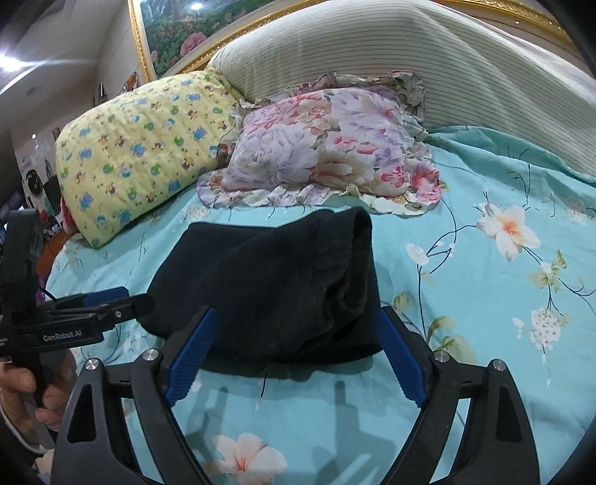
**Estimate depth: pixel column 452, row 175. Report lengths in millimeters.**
It's roughly 308 millimeters from the lens.

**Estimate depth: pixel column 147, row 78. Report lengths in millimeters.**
It's roughly 905 millimeters from the lens.

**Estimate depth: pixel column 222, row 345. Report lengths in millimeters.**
It's roughly 162 millimeters from the lens.

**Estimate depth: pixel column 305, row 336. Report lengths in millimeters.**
It's roughly 140 millimeters from the lens.

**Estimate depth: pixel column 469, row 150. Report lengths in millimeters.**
It's roughly 293 millimeters from the lens.

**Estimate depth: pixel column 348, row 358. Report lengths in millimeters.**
It's roughly 166 millimeters from the lens.

